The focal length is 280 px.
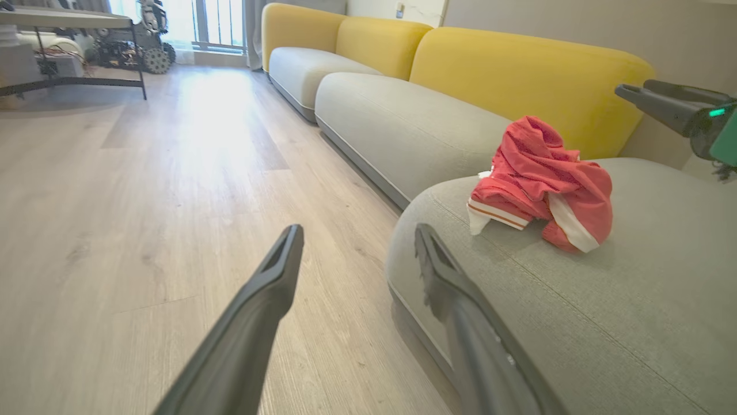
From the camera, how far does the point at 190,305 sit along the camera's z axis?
613 millimetres

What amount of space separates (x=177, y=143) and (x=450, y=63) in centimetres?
139.4

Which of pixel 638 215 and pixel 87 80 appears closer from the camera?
pixel 638 215

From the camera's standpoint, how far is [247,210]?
36.83 inches

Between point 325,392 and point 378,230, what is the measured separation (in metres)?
0.516

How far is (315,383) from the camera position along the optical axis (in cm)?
52.0

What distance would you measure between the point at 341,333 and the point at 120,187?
0.911 meters

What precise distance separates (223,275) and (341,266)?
0.301 meters

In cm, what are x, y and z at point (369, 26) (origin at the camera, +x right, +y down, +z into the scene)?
(3.1, -126.4, 205.0)

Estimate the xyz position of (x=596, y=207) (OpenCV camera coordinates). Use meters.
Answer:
(0.295, 0.012, 0.349)

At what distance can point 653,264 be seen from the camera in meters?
0.363

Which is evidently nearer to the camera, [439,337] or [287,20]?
[439,337]

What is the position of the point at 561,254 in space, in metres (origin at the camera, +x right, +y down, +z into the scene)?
(0.266, 0.077, 0.374)

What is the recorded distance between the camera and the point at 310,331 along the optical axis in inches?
23.83

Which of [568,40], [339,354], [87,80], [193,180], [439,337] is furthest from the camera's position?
[87,80]

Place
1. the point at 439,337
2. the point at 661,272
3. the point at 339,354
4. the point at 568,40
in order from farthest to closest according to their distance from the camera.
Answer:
the point at 568,40 > the point at 339,354 > the point at 439,337 > the point at 661,272

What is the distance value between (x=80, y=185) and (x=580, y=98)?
1.744 meters

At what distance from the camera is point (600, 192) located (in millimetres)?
350

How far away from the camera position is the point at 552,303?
13.21 inches

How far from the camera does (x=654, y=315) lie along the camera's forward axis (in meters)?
0.301

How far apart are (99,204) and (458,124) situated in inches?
45.29

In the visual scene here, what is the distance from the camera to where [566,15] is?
1.201 metres
